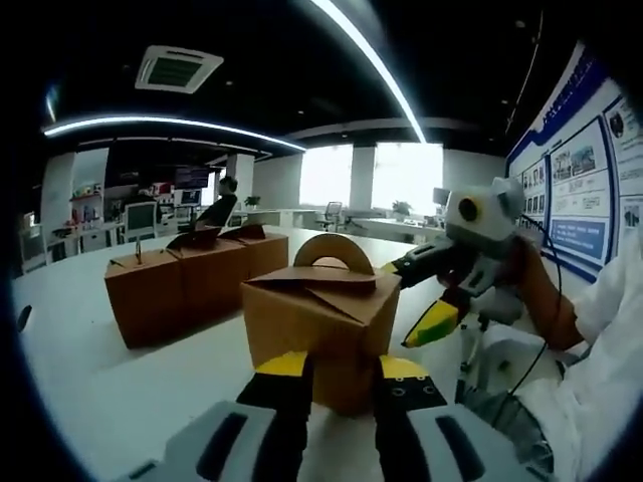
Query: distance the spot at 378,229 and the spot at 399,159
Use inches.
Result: About 103.4 inches apart.
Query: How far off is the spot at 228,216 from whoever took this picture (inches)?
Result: Roughly 87.7 inches.
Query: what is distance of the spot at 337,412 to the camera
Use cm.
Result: Close to 12.5 centimeters.
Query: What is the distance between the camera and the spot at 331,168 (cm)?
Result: 499.0 centimeters or so.
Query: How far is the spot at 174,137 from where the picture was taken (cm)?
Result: Depth: 316.9 centimeters.
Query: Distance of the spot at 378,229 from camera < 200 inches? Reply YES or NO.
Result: YES
